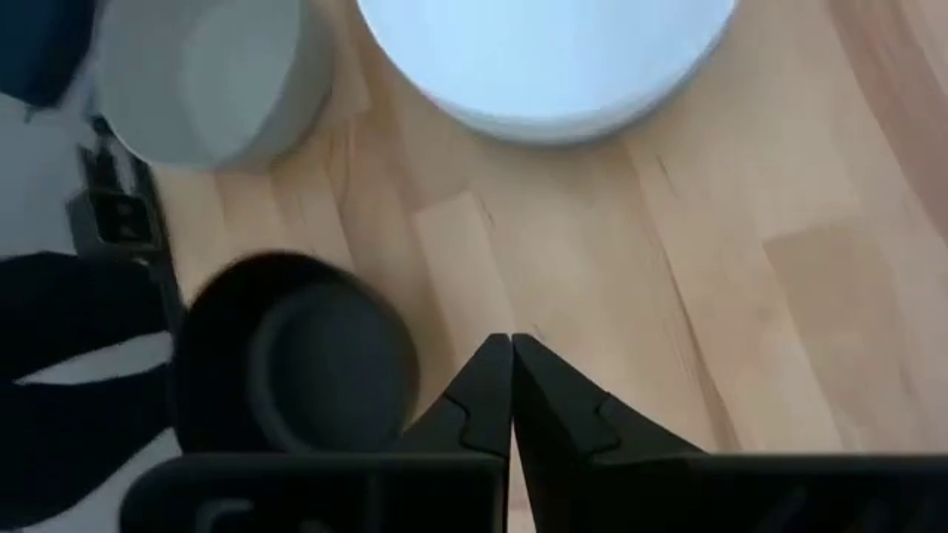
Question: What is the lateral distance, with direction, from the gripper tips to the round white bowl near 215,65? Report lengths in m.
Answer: 0.201 meters left

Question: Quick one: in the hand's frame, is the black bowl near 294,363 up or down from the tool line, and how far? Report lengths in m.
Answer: 0.120 meters down

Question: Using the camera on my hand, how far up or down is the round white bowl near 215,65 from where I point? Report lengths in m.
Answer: 0.073 meters up

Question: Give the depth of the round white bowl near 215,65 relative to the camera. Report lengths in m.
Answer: 0.355 meters

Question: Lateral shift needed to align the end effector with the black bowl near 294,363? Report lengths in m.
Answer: 0.132 meters left

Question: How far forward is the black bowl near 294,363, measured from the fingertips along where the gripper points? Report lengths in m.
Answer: 0.189 meters

